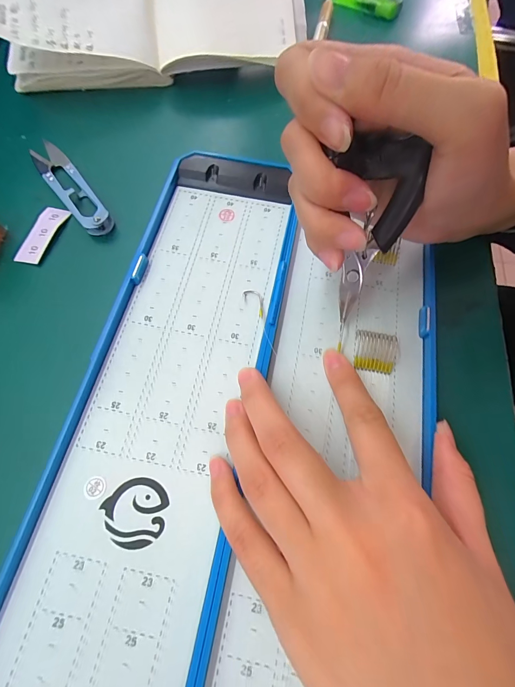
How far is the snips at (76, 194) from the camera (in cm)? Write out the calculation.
Opposite edges: (44, 143), (112, 231)
Actual span ≈ 7.9 cm
Span in pixels = √((112 − 44)² + (231 − 143)²) = 111 px
Focal length ≈ 310 px
Distance = focal length × actual span / span in pixels = 310 × 7.9 / 111 = 22.1 cm
